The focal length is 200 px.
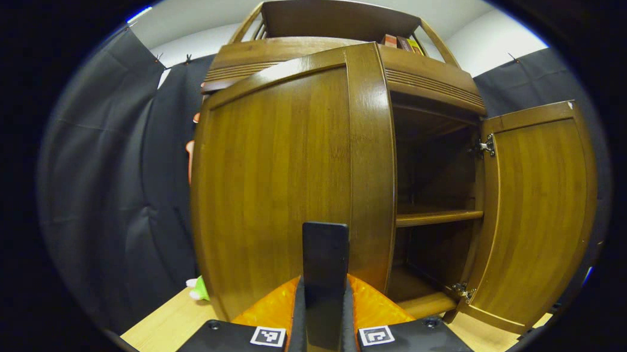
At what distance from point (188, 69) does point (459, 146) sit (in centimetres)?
130.3

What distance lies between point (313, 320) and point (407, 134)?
526mm

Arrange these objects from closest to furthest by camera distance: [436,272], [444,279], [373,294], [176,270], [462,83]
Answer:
1. [373,294]
2. [462,83]
3. [444,279]
4. [436,272]
5. [176,270]

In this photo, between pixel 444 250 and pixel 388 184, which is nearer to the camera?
pixel 388 184

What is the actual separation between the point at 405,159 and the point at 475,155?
298 millimetres

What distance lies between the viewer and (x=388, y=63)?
278 millimetres

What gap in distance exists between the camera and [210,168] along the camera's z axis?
0.769 ft

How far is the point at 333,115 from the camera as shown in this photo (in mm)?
162

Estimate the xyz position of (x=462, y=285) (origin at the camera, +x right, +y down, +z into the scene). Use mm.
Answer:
(351, 282, 274)

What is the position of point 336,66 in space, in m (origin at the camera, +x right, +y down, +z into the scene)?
(0.022, -0.125, 0.164)

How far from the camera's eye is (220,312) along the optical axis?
22.1 cm

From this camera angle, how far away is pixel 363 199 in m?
0.141

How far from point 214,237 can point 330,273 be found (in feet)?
0.637

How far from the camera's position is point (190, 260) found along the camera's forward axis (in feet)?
2.446

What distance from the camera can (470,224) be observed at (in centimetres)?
31.2

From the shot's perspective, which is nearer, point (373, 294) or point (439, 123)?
point (373, 294)

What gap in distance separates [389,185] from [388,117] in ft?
0.208

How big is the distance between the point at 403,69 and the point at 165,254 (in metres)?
1.157

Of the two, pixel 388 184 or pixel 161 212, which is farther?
pixel 161 212

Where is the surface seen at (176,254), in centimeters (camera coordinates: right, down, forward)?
(-68.8, 41.9, 69.8)

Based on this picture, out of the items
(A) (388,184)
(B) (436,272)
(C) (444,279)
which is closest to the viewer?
(A) (388,184)

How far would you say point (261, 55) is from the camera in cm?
26.7

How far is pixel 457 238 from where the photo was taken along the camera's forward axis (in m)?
0.349
